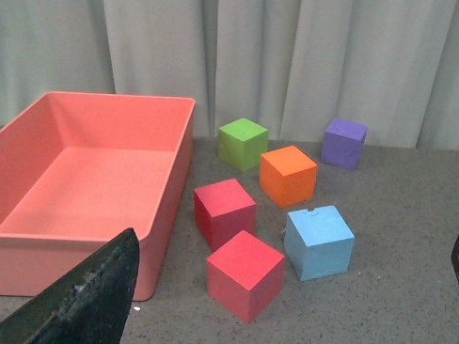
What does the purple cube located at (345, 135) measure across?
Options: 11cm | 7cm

7cm

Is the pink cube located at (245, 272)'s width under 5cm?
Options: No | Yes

No

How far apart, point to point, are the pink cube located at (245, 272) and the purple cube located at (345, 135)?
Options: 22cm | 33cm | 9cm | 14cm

33cm

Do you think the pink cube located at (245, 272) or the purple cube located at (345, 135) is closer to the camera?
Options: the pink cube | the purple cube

the pink cube

